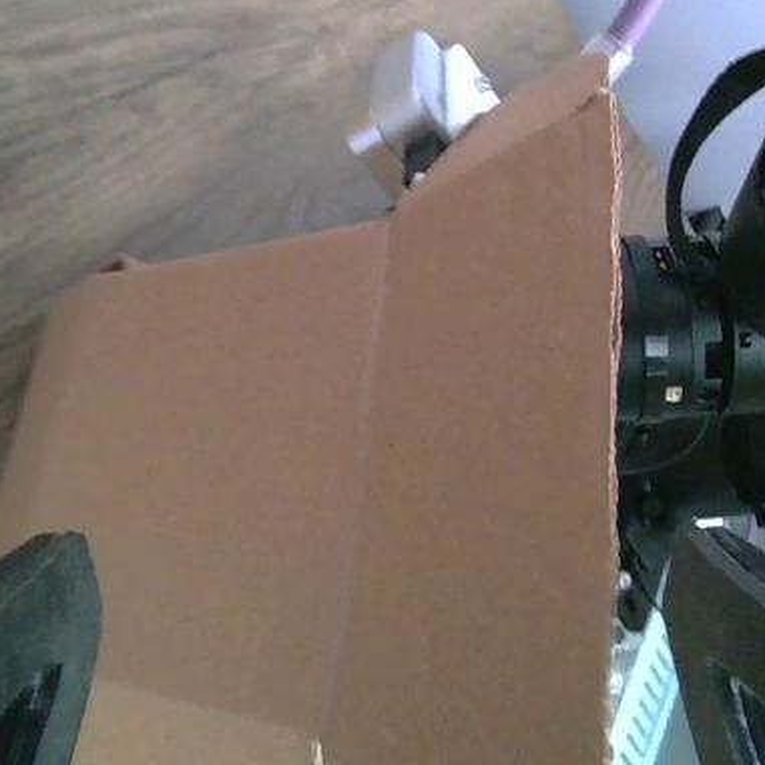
how far to the box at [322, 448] from the fingertips
approximately 66 mm

